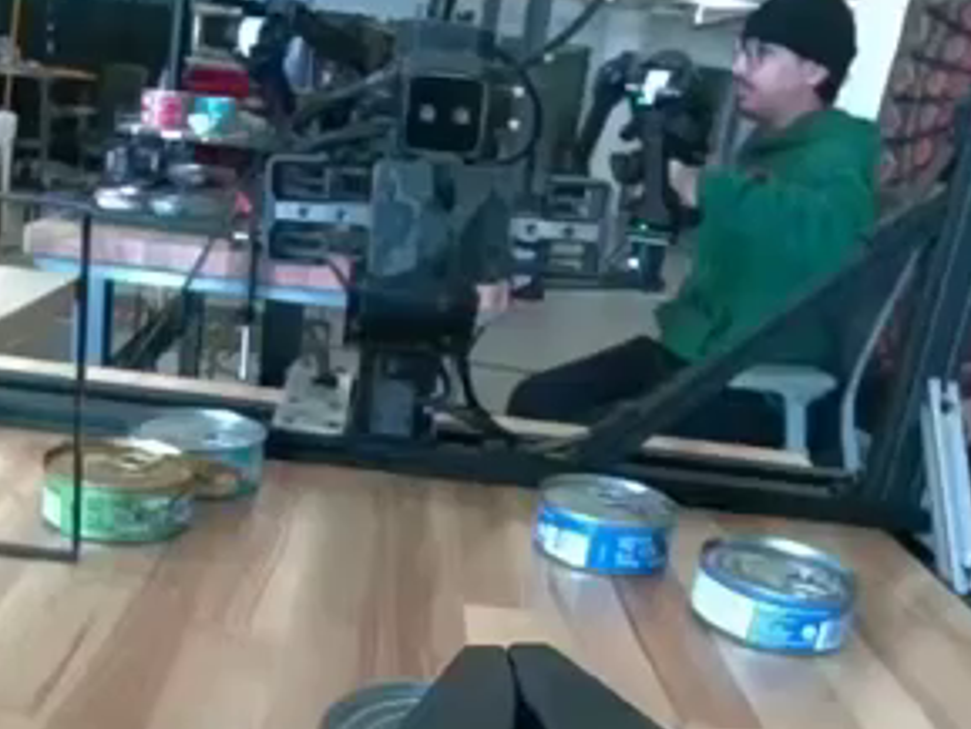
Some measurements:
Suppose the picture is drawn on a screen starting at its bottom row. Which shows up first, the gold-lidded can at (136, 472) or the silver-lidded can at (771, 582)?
the silver-lidded can

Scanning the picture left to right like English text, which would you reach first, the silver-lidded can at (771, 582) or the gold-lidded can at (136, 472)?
the gold-lidded can

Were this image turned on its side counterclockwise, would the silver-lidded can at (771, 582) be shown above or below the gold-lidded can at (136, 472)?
above

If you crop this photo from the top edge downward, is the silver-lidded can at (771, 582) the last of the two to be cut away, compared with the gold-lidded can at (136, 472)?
yes

